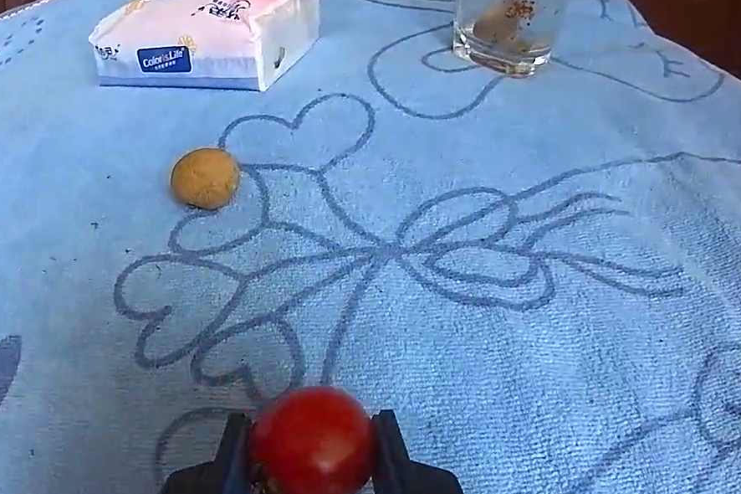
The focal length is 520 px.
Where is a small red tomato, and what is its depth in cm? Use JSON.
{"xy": [314, 444], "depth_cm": 10.4}
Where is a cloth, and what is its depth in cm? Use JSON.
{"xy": [610, 300], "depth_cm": 16.2}
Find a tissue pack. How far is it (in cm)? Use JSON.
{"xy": [239, 35], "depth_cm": 24.8}
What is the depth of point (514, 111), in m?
0.240
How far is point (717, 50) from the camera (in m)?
0.841
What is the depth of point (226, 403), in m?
0.153
